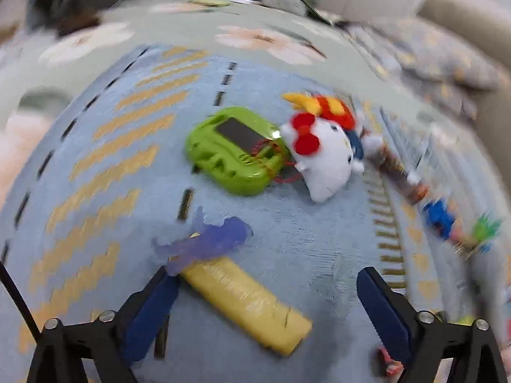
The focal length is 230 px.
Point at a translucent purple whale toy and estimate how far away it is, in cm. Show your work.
Pixel: (204, 241)
Edge pixels: (166, 255), (238, 217)
Span in the image = √((238 − 166)² + (255 − 217)²) = 81 px
True span ≈ 4.3 cm
Depth = focal length × true span ÷ span in the image = 230 × 4.3 ÷ 81 = 12.2 cm
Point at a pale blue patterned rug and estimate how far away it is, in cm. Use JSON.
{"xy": [291, 239], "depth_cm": 14.1}
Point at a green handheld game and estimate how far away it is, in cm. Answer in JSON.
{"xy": [233, 153], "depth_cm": 14.6}
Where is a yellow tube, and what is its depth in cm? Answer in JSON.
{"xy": [246, 304], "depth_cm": 10.1}
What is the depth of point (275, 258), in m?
0.131
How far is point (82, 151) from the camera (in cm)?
12.6
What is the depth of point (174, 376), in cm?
8.0
